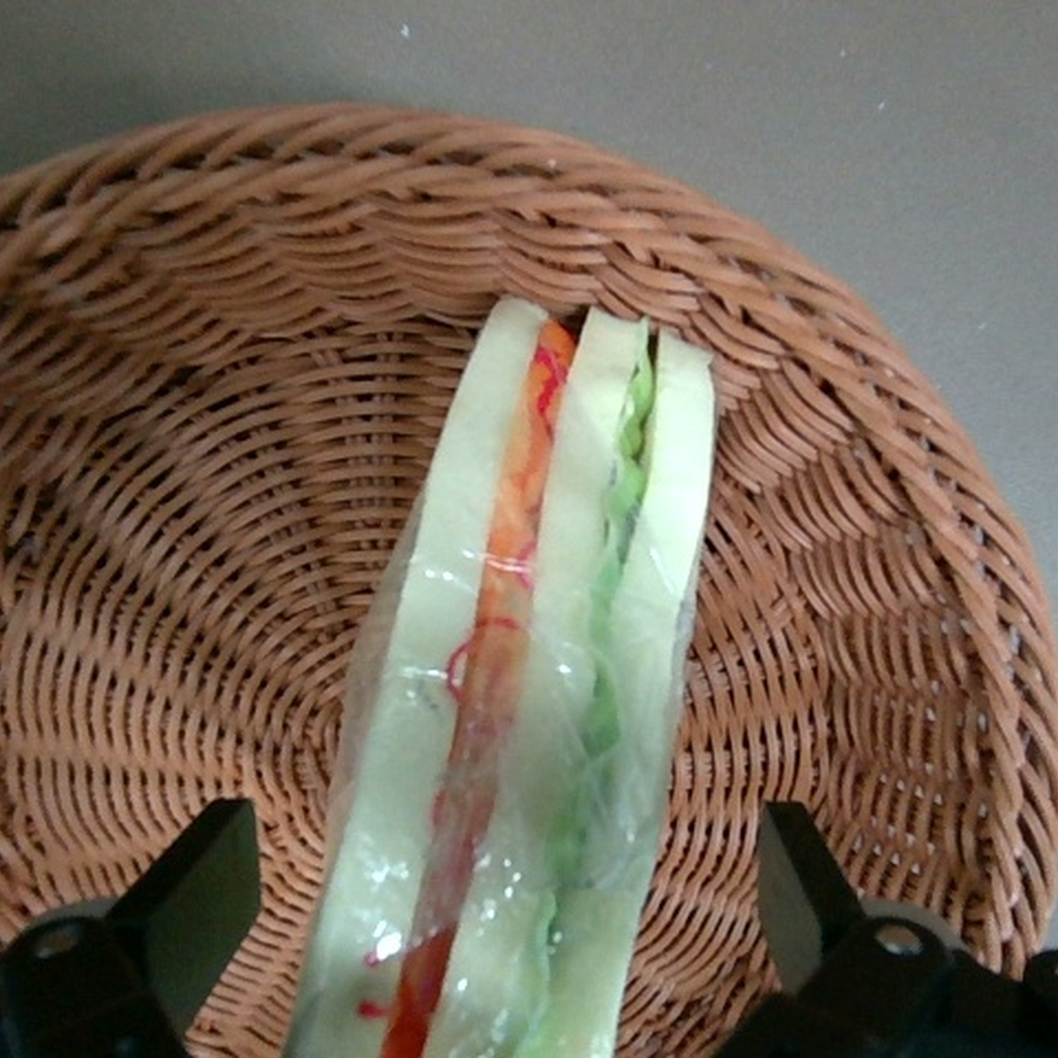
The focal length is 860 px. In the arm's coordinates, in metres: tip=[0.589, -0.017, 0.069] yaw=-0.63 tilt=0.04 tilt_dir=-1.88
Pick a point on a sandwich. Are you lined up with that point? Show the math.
Sandwich: pixel (530, 726)
Going straight down, the gripper lands at: (515, 814)
Gap right in the picture ~ 0.005 m
Gap up in the picture ~ 0.029 m
Picture right, in the arm's axes = (cos(yaw), sin(yaw)) = (cos(-0.63), sin(-0.63)) = (0.808, -0.589)
Picture up, in the arm's axes = (-sin(yaw), cos(yaw)) = (0.589, 0.808)
Move = gap right * picture right + gap up * picture up = 0.005 * (0.808, -0.589) + 0.029 * (0.589, 0.808) = (0.021, 0.020) m
Goal = tip + move = (0.589, -0.017) + (0.021, 0.020) = (0.610, 0.003) m
Length of the move = sqrt(0.021**2 + 0.020**2) = 0.029 m
Lined up (within 0.02 m)? 0.029 >= 0.02, so no
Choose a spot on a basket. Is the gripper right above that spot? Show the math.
Basket: pixel (131, 486)
Going straight down, the gripper lands at: (515, 814)
Gap right in the picture ~ -0.093 m
Gap up in the picture ~ 0.057 m
Picture right, in the arm's axes = (cos(yaw), sin(yaw)) = (cos(-0.63), sin(-0.63)) = (0.808, -0.589)
Picture up, in the arm's axes = (-sin(yaw), cos(yaw)) = (0.589, 0.808)
Move = gap right * picture right + gap up * picture up = -0.093 * (0.808, -0.589) + 0.057 * (0.589, 0.808) = (-0.042, 0.101) m
Goal = tip + move = (0.589, -0.017) + (-0.042, 0.101) = (0.547, 0.084) m
Length of the move = sqrt((-0.042)**2 + 0.101**2) = 0.109 m
Lined up (within 0.02 m)? 0.109 >= 0.02, so no
